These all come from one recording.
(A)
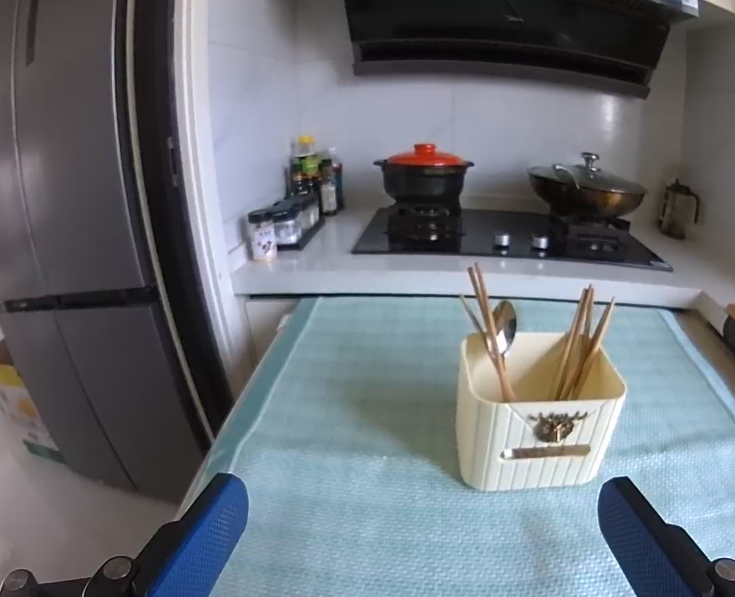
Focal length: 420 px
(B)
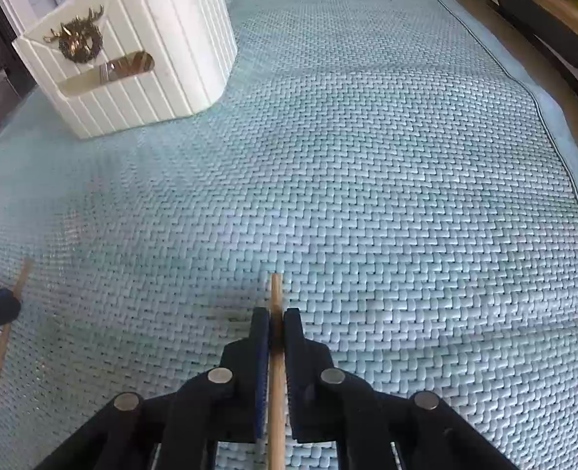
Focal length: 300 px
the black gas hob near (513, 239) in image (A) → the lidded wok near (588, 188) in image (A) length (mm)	225
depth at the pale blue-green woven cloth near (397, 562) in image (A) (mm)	335
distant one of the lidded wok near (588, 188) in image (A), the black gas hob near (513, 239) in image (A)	black gas hob
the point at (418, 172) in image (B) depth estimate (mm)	166
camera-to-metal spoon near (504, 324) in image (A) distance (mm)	432
